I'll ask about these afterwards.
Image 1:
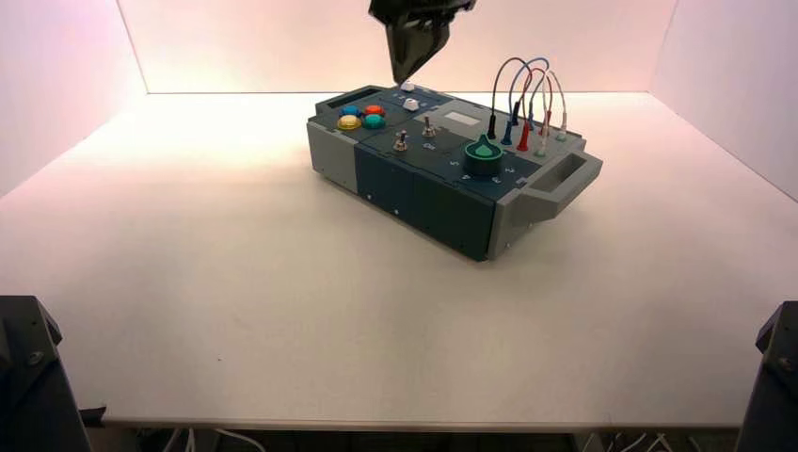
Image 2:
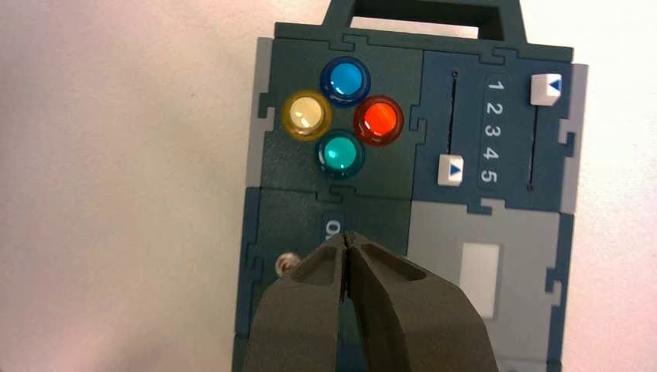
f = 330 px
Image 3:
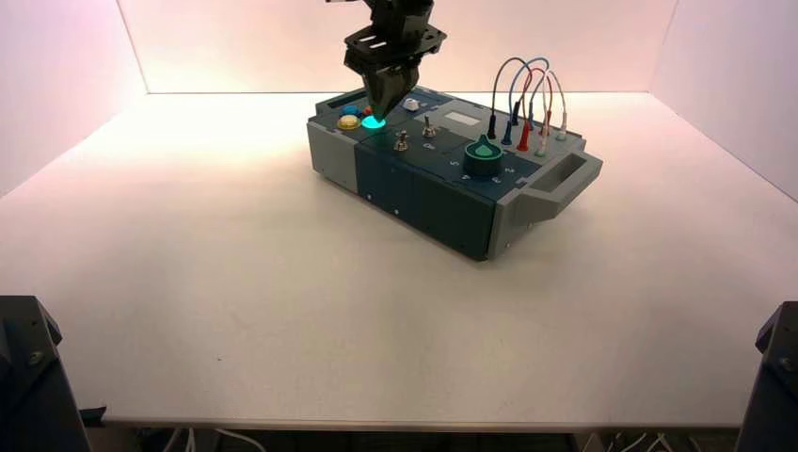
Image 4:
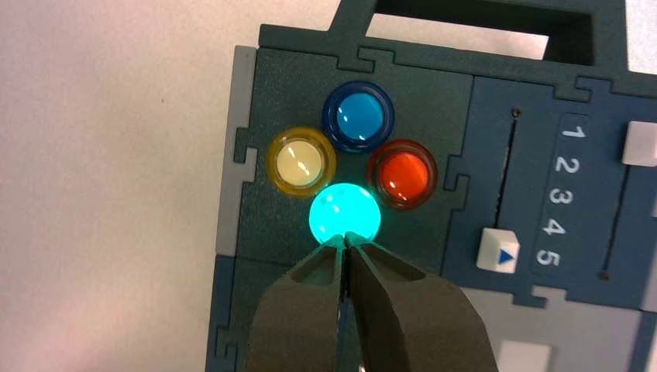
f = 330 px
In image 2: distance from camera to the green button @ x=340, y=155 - 21 cm
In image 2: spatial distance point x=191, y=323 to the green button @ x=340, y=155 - 22 cm
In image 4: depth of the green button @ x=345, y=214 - 15 cm
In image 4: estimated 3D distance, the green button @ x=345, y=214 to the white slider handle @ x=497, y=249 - 7 cm
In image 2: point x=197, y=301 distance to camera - 31 cm
